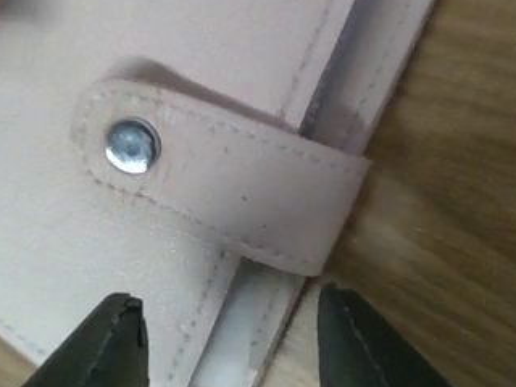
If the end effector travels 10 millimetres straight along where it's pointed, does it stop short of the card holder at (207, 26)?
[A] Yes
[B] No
A
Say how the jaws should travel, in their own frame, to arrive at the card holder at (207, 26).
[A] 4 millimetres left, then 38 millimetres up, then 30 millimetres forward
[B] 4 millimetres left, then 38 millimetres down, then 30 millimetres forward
A
